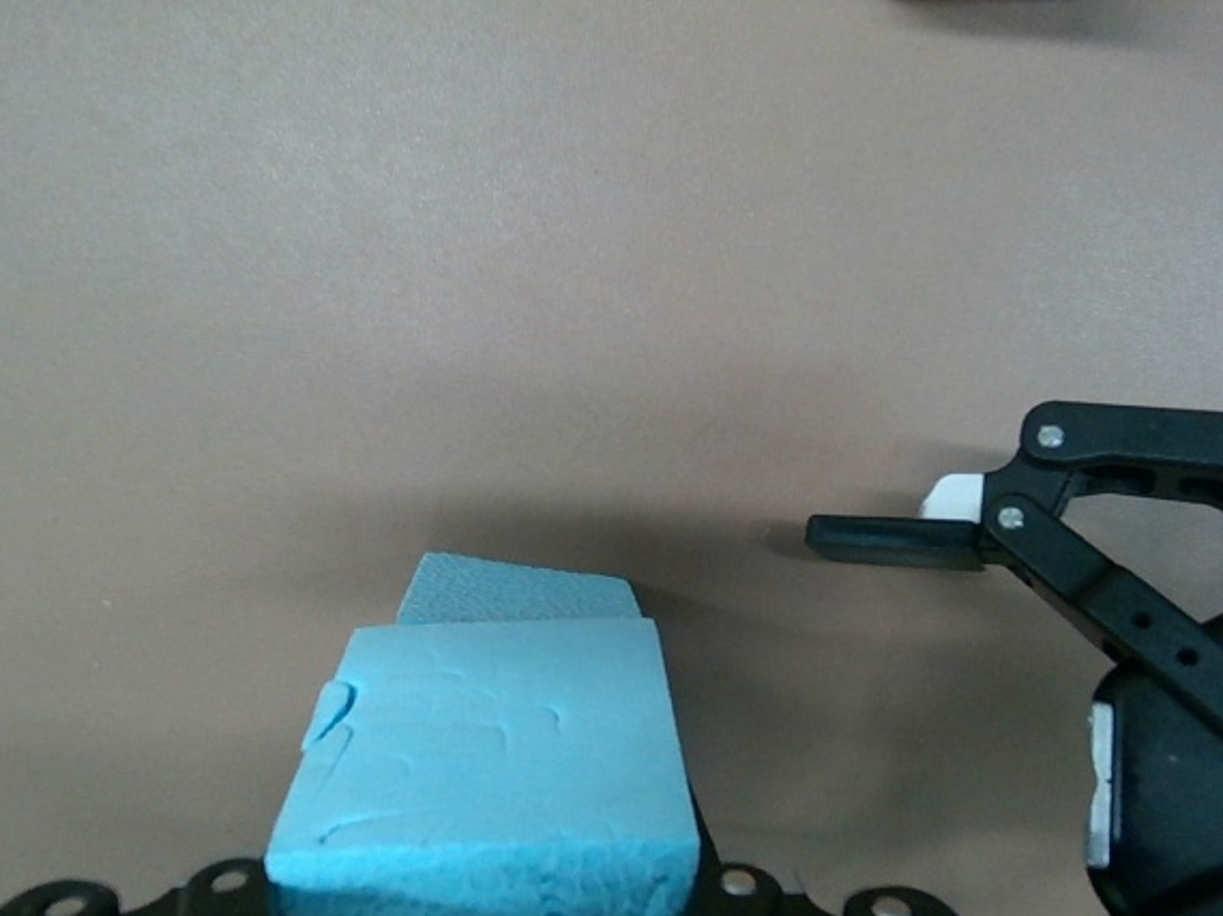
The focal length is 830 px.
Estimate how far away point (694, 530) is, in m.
0.240
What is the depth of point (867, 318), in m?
0.232
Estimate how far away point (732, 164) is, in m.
0.223
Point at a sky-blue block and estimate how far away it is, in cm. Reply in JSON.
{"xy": [488, 835], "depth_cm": 11.1}
